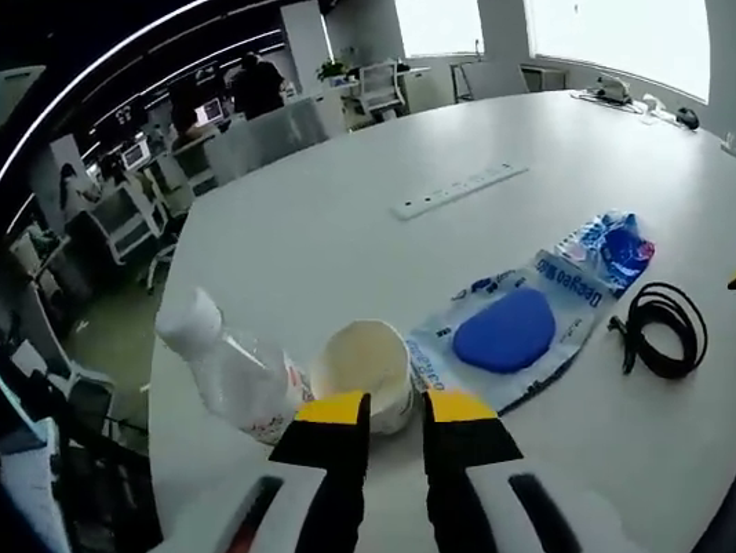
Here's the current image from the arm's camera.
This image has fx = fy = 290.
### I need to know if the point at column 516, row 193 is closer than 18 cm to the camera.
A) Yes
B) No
B)

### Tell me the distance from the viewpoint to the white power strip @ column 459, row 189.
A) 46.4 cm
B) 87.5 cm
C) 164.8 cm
A)

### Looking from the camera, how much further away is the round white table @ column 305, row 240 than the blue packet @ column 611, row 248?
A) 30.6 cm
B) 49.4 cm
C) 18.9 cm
C)

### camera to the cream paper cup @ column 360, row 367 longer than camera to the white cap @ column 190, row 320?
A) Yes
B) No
A)

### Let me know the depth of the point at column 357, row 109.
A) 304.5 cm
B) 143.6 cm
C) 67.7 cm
A)

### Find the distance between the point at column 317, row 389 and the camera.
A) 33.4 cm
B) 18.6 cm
B)

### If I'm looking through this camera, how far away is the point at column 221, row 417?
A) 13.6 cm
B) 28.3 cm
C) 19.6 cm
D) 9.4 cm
A)

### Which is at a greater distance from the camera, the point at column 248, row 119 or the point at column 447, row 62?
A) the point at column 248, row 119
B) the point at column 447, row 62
B)

